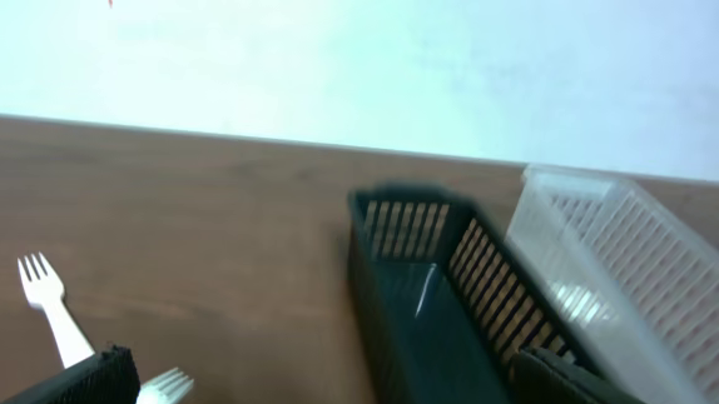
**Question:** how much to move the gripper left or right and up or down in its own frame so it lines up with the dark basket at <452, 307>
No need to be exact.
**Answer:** Right: 0.12 metres, down: 0.16 metres.

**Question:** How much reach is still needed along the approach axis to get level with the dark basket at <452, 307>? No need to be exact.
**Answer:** 0.24 metres.

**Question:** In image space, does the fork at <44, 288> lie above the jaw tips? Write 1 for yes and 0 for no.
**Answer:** 1.

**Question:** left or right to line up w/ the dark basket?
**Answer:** Right.

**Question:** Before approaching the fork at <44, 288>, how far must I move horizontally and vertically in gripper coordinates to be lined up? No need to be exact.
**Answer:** Left: 0.23 metres, down: 0.12 metres.

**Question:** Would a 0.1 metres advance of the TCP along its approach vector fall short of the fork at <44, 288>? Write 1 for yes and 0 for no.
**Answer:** 1

